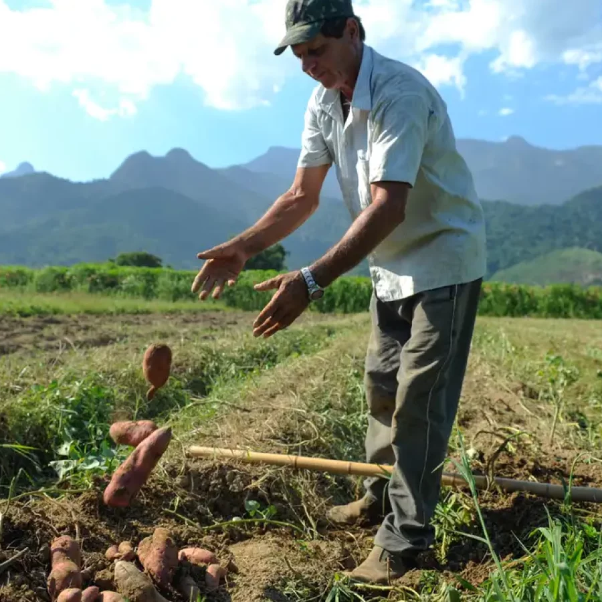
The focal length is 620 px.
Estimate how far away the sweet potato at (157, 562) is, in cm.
191.1
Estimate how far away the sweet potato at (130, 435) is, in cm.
261.1
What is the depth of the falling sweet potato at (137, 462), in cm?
230.5
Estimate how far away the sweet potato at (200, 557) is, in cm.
202.5
